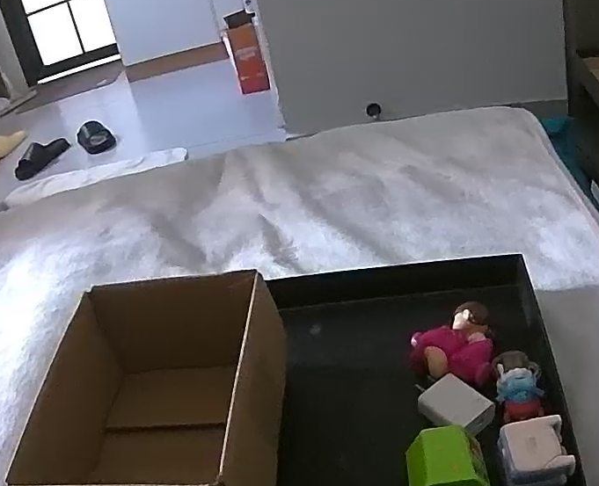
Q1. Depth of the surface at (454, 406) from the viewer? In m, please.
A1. 0.453

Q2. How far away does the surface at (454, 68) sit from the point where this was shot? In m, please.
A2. 1.821

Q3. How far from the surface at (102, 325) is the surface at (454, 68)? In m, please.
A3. 1.536

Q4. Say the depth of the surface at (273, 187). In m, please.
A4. 0.828

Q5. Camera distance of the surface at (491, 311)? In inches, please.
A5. 21.6

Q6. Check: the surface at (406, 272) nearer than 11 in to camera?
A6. no

